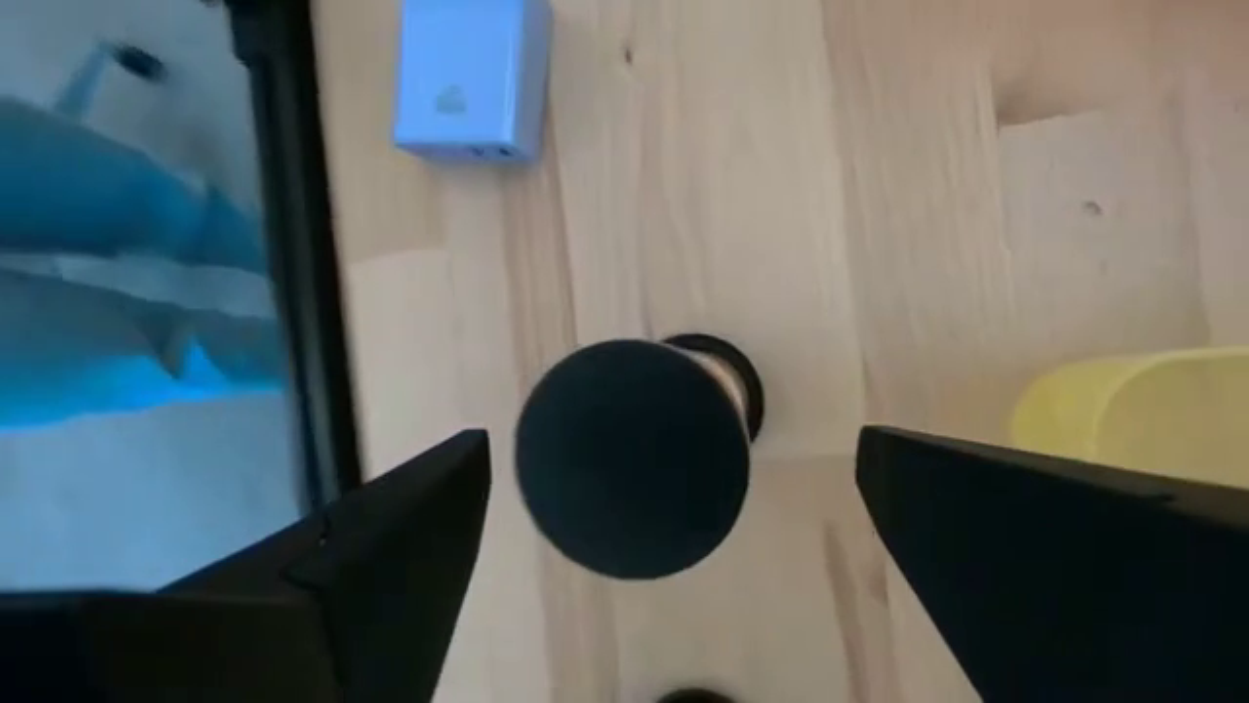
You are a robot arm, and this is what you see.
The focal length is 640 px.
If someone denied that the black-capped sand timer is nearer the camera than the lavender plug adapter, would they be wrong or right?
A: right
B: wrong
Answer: B
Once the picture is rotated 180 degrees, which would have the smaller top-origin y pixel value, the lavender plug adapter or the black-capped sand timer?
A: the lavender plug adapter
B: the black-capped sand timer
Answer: B
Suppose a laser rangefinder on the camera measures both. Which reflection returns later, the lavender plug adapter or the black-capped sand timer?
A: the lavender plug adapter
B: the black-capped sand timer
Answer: A
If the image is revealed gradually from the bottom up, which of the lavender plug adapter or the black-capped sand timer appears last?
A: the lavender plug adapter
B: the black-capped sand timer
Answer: A
